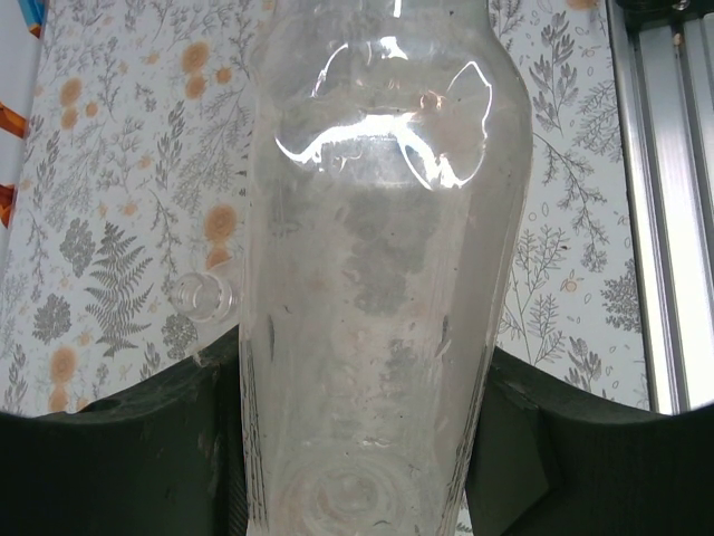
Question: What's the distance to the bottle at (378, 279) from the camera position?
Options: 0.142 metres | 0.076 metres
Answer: 0.076 metres

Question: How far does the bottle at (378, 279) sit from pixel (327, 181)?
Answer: 0.019 metres.

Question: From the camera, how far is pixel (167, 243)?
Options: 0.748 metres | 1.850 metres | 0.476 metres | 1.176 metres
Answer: 0.476 metres

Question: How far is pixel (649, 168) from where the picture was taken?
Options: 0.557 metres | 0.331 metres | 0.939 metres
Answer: 0.331 metres

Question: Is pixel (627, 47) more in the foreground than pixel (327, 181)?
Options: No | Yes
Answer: No

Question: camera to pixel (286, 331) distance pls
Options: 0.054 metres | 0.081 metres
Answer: 0.081 metres

